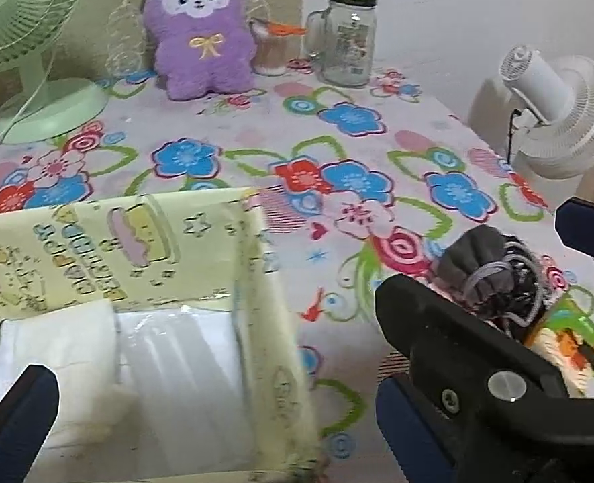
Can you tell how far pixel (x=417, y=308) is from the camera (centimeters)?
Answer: roughly 8.9 cm
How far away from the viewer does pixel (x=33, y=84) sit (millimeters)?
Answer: roughly 429 mm
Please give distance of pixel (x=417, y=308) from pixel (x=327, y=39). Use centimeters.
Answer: roughly 54.7 cm
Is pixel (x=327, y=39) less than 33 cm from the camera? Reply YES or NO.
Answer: NO
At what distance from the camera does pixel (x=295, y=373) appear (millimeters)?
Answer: roughly 142 mm
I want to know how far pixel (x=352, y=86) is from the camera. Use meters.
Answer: roughly 0.582 m
